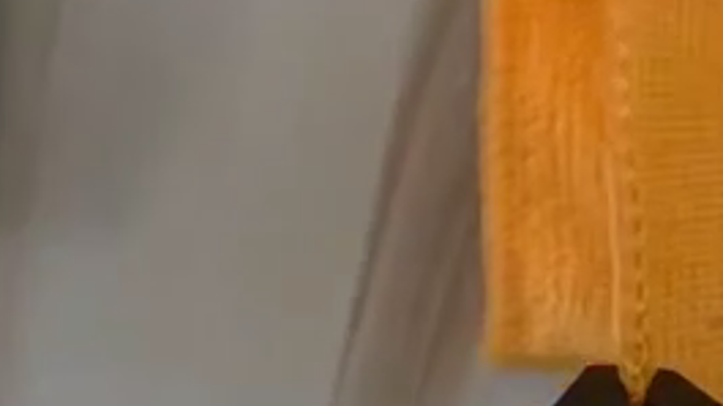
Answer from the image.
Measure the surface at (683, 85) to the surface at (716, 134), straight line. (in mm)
8
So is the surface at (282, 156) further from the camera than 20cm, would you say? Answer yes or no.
No
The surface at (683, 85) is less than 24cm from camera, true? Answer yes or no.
Yes
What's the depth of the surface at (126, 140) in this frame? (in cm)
13.3
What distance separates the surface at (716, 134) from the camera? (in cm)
11.9
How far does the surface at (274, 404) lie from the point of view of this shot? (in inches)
5.4
